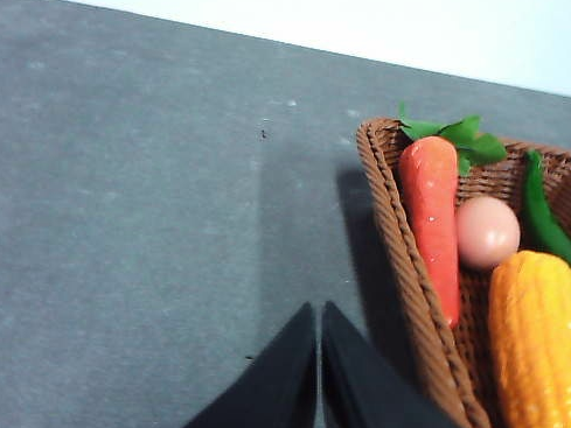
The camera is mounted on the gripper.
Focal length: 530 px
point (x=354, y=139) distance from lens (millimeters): 502
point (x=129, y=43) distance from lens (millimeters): 595
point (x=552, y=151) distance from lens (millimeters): 402
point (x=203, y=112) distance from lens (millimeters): 486
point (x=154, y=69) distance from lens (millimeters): 549
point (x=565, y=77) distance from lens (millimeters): 736
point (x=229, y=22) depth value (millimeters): 689
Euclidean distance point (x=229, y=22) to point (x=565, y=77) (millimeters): 482
